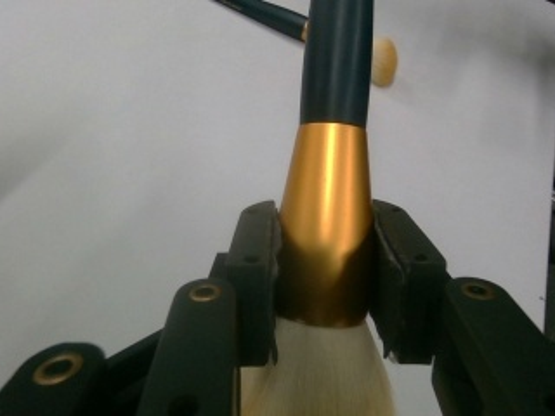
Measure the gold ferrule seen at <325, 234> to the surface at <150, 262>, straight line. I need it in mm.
129 millimeters

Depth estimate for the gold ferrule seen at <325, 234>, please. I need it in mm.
73 millimeters

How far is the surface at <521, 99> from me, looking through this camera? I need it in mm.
322 millimeters

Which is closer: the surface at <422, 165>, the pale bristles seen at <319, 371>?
the pale bristles seen at <319, 371>

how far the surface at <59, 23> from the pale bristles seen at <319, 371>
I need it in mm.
285 millimeters

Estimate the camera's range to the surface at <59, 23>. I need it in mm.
253 millimeters

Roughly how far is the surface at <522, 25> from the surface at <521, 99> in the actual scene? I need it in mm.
140 millimeters

